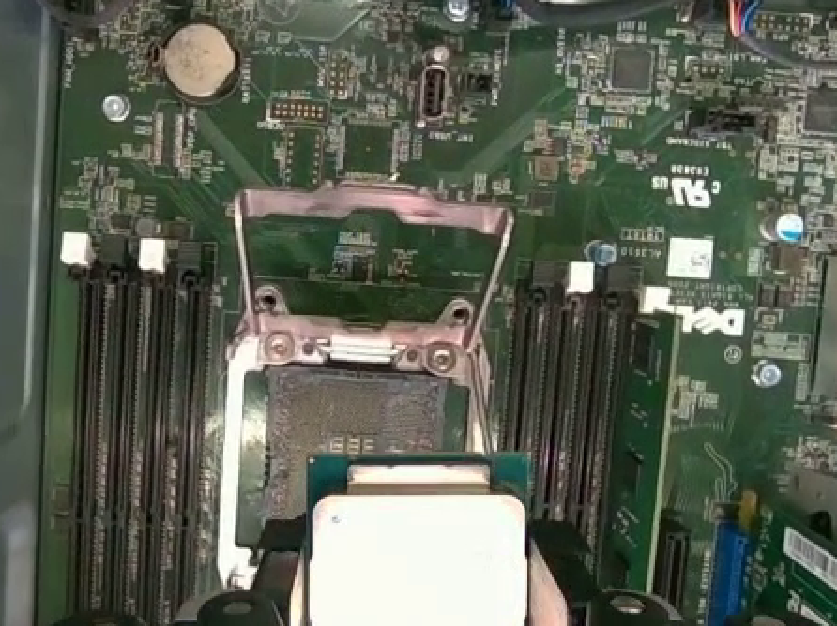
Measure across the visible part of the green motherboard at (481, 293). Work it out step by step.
Actual span ~ 22.9 cm
Opposite edges: (51, 293), (826, 293)
Apparent span = 826 - 51 = 775 px
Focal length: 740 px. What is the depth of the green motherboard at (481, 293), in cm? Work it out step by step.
Depth = focal length * actual span / apparent span = 740 * 22.9 / 775 = 21.9 cm
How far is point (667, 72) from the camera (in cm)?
21.6
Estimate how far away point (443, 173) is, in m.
0.216
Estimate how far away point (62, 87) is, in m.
0.212
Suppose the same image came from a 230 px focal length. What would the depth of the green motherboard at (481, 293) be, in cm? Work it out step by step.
Depth = focal length * actual span / apparent span = 230 * 22.9 / 775 = 6.8 cm
